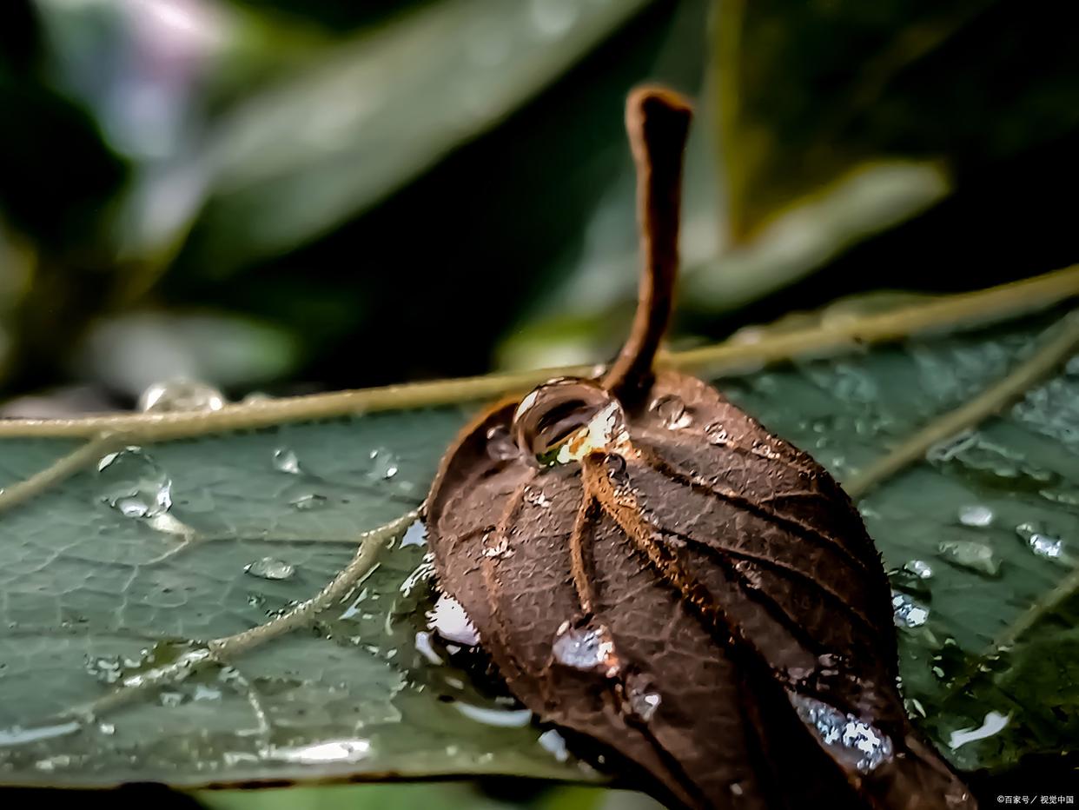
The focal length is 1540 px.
The distance from the camera to the small water bead at pixel (569, 421) is 6.3 cm.
A straight line from the dew on leaf at pixel (181, 396) to the leaf stem at pixel (655, 228) would be 3.0 cm long.
The small water bead at pixel (569, 421) and point (1005, 454) sit about 2.1 cm from each other.
The dew on leaf at pixel (181, 396) has a depth from the camera of 8.0 cm.
